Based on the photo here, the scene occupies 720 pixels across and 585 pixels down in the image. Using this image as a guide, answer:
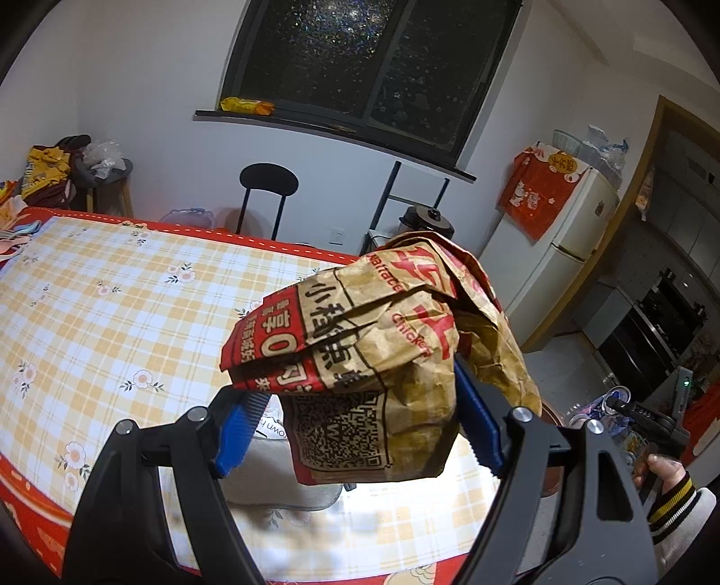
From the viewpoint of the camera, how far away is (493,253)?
1683 mm

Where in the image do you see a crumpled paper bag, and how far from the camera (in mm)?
(383,342), 77 mm

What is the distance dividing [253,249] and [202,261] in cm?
12.6

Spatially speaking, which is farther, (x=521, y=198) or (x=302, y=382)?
(x=521, y=198)

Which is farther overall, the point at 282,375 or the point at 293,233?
the point at 293,233

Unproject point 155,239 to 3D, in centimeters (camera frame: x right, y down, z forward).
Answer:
(-46.5, -11.2, 50.0)

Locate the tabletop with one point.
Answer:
(113,288)

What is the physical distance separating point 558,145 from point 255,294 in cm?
179.2

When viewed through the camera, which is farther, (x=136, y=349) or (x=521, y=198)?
(x=521, y=198)

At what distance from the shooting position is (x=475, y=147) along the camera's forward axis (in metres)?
1.415

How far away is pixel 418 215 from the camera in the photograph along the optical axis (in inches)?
50.42

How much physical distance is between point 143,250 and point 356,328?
0.609 m

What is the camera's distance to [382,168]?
1.389 meters

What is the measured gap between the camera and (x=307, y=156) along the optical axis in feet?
4.088

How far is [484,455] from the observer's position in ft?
0.209

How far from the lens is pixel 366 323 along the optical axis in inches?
3.13

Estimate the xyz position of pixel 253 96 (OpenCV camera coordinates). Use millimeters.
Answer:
(-521, -941, 1046)

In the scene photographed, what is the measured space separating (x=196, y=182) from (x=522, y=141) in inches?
76.99

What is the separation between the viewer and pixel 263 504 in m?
0.220
